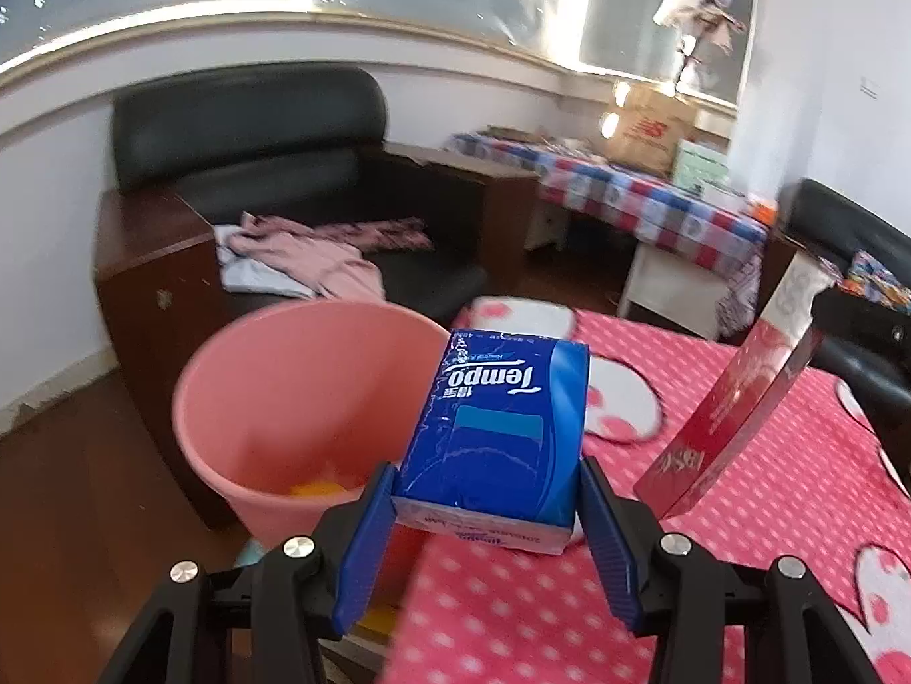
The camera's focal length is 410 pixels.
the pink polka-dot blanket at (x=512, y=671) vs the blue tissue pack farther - The pink polka-dot blanket
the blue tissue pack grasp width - 5 centimetres
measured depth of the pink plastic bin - 36 centimetres
